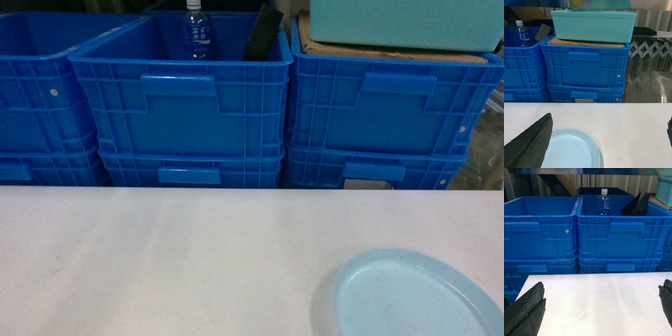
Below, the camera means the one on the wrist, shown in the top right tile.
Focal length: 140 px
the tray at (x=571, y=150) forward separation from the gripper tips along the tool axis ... 14.9 cm
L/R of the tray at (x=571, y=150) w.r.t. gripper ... left
